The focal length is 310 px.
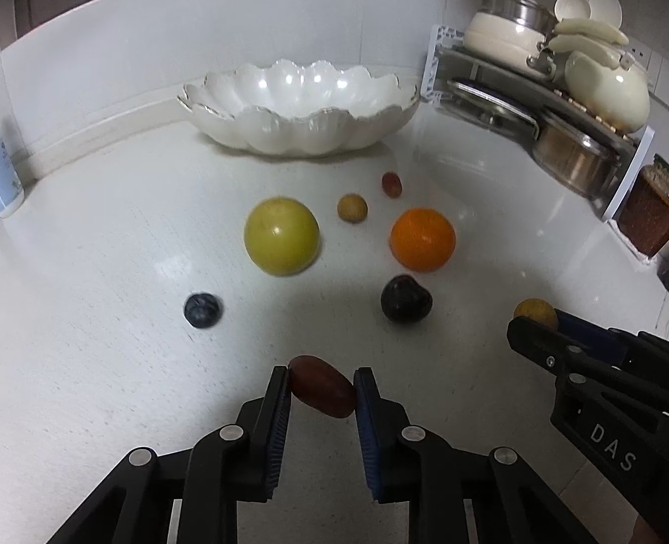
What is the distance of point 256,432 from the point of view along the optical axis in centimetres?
7.4

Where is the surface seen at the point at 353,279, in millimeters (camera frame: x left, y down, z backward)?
(-13, 5, -203)

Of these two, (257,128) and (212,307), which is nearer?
(212,307)

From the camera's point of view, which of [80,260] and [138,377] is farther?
[80,260]

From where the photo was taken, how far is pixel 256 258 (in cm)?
18.3

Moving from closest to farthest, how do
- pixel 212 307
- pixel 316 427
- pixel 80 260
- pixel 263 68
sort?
pixel 316 427 < pixel 212 307 < pixel 80 260 < pixel 263 68

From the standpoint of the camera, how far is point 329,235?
23.0 centimetres

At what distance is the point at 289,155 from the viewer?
0.30 metres

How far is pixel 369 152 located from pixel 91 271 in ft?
1.00

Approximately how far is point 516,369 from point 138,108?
1.798 feet

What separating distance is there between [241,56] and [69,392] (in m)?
0.49

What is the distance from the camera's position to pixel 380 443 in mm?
69

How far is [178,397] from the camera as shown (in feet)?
0.45

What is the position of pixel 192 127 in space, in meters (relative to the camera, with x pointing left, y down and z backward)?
(0.200, -0.212, -0.375)

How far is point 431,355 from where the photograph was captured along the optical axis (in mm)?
168

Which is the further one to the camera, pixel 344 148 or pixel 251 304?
pixel 344 148

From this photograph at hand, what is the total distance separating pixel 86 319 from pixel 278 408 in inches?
6.81

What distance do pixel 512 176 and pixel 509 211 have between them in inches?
4.11

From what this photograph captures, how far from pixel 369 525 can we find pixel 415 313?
0.12 meters

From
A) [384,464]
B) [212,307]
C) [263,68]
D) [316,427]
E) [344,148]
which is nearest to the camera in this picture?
[384,464]

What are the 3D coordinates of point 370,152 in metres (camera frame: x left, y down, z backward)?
(-0.042, -0.138, -0.333)

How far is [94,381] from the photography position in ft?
0.44

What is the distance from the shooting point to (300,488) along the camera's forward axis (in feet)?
0.38
